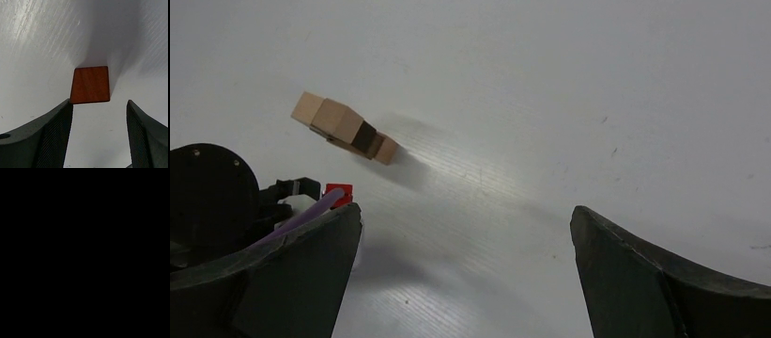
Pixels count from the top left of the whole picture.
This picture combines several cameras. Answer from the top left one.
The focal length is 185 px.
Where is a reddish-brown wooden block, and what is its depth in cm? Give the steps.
Pixel: (90, 84)
Edge pixels: (71, 86), (108, 83)
Size in pixels = √((108 − 71)² + (86 − 83)²) = 37 px
Real size ≈ 3.0 cm
Distance from the camera = focal length × real size ÷ size in pixels = 185 × 3.0 ÷ 37 = 15.0 cm
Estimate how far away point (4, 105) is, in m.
0.192
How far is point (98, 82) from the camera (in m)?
0.148
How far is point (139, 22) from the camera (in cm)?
13.5
